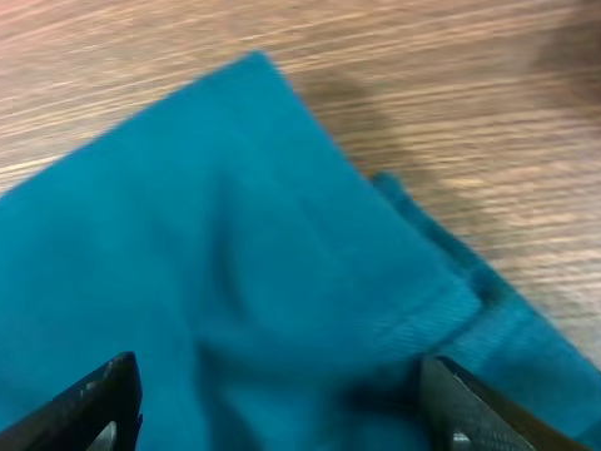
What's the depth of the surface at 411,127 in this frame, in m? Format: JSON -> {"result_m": 0.137}
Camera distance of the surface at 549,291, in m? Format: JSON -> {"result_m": 0.120}
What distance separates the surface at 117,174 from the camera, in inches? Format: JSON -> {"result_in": 4.8}
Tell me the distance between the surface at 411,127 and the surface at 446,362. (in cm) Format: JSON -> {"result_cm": 8.0}
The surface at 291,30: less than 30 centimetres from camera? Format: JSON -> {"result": true}
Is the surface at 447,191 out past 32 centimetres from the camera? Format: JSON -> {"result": false}
